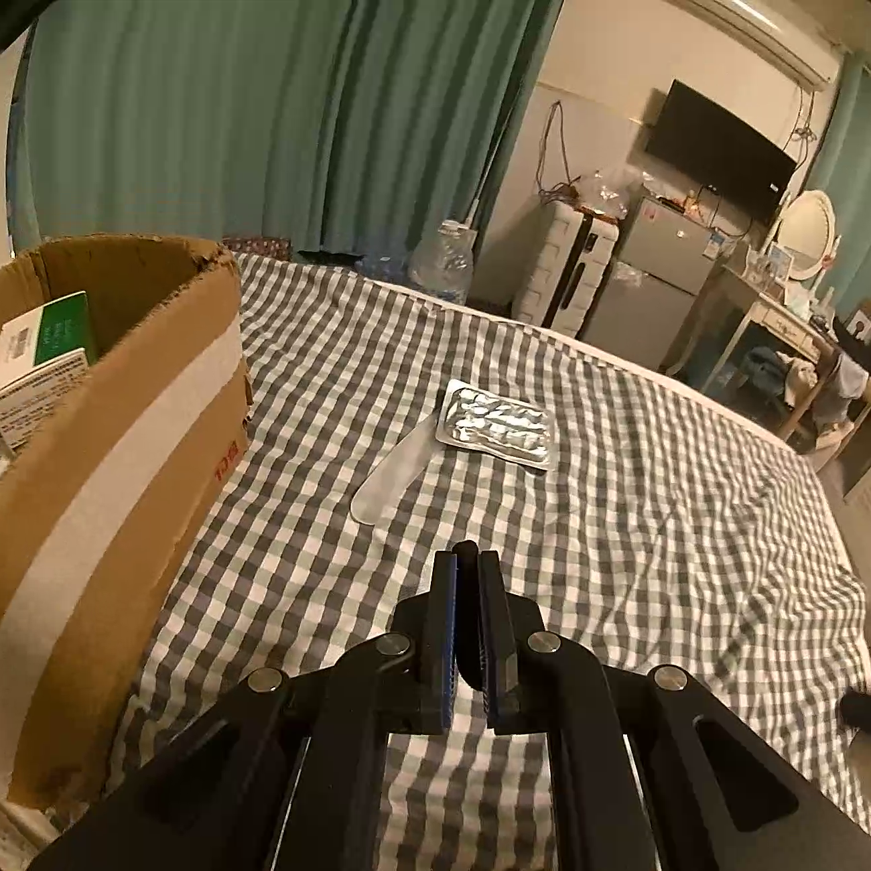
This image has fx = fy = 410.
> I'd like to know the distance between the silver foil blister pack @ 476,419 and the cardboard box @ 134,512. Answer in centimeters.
~24.8 centimeters
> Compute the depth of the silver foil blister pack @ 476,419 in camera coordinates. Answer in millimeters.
~323 millimeters
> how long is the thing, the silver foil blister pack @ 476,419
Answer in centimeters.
~9.5 centimeters
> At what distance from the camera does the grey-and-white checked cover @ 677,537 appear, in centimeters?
~30.5 centimeters
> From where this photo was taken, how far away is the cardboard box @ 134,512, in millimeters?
~131 millimeters
